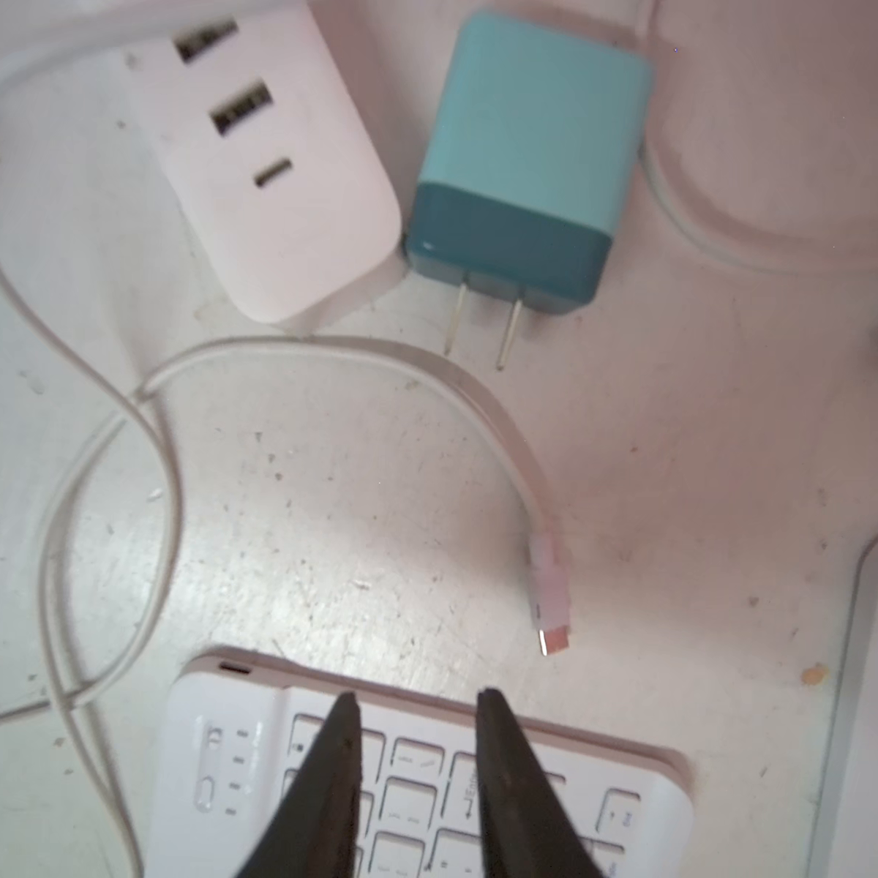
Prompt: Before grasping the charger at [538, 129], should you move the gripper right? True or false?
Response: true

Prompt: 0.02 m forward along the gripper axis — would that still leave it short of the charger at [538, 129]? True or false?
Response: true

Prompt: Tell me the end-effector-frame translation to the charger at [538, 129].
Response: 0.022 m right, 0.096 m up, 0.051 m forward

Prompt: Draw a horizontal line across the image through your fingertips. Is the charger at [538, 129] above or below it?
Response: above

